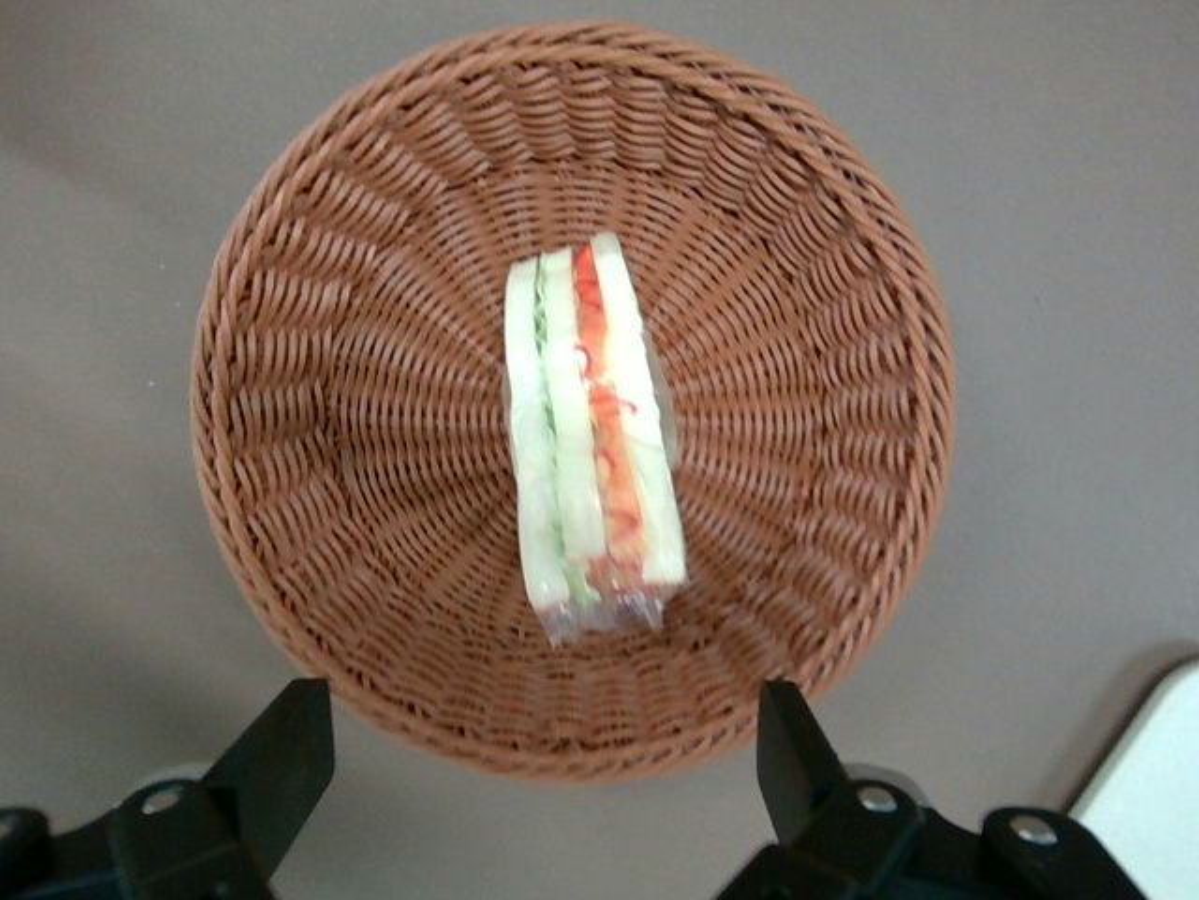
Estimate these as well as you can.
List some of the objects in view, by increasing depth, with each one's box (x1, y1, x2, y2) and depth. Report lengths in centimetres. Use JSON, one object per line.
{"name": "wrapped sandwich", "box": [504, 232, 686, 645], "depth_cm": 21.3}
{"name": "brown wicker basket", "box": [191, 22, 954, 780], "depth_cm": 32.1}
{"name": "white plastic object", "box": [1070, 660, 1199, 900], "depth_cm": 36.3}

